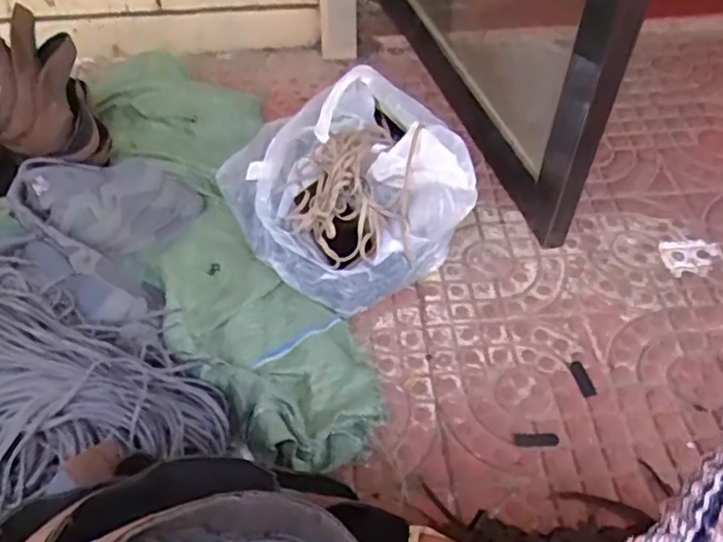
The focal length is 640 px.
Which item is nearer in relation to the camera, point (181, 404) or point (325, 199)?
point (181, 404)

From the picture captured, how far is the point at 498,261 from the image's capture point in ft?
3.587

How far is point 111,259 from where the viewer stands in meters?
1.018

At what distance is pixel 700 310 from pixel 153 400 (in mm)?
854

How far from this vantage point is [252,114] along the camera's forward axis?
1.333 metres

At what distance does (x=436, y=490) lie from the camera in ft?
2.753

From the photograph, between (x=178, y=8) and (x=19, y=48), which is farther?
(x=178, y=8)

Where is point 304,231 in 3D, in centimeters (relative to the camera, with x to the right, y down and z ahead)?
(-9.1, -6.3, 102.3)

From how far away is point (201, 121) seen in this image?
129.8 centimetres

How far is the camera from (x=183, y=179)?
3.840 feet

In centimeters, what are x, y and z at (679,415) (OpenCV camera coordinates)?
(44.4, 20.2, 90.6)

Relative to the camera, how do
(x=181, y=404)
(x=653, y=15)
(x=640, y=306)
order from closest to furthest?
(x=181, y=404) < (x=640, y=306) < (x=653, y=15)

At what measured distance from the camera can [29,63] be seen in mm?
1027

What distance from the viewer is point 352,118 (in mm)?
1207

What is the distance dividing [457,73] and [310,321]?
539mm

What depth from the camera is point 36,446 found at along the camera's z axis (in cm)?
73.2

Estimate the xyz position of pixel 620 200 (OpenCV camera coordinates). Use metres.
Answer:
(0.498, -0.135, 1.245)

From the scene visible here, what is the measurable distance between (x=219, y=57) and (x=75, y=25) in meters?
0.316

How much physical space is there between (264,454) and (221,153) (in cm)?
70.8

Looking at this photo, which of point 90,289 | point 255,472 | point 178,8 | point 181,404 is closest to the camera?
point 255,472

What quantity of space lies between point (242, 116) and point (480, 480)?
2.844 feet

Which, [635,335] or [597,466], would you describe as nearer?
[597,466]

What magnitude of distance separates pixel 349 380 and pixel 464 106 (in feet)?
1.874
